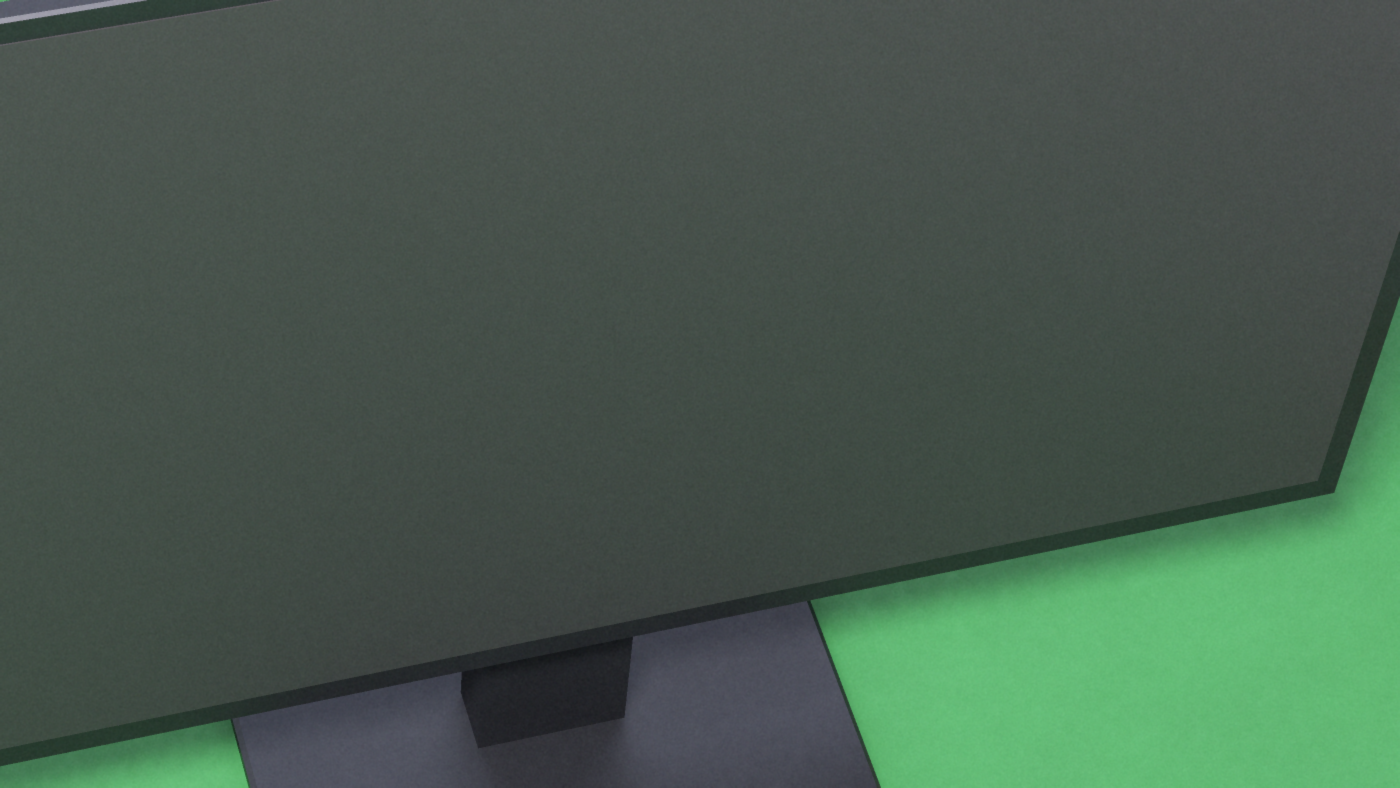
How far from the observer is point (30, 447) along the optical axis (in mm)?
1209

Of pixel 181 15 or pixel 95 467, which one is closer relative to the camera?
pixel 181 15

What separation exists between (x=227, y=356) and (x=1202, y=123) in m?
0.31

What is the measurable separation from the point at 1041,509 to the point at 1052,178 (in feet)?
0.61

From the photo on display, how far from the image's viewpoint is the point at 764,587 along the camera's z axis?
54.71 inches

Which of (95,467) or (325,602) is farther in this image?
(325,602)

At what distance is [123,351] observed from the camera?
1.19 metres

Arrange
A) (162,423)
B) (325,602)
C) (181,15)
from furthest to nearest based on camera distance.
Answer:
(325,602) → (162,423) → (181,15)

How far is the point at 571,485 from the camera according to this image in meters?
1.31

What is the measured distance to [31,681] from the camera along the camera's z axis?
1305 mm

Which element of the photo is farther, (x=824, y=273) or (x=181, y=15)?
(x=824, y=273)

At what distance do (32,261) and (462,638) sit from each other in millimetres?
272

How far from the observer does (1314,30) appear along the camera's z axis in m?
1.23

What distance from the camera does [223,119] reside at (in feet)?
3.67

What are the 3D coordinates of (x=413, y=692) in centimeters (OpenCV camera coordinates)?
(-10.4, 10.9, 145.0)

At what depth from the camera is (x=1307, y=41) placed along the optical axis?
1.24 m

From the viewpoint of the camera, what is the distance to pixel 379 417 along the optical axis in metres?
1.25

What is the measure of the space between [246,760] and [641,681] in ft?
0.48

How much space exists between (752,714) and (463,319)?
0.29m

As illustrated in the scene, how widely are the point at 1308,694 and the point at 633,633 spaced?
27.2 centimetres

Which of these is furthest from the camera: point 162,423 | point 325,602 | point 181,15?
point 325,602

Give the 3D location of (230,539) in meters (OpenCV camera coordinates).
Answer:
(-0.150, 0.047, 1.275)

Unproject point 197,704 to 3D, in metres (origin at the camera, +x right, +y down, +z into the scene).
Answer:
(-0.169, 0.105, 1.344)
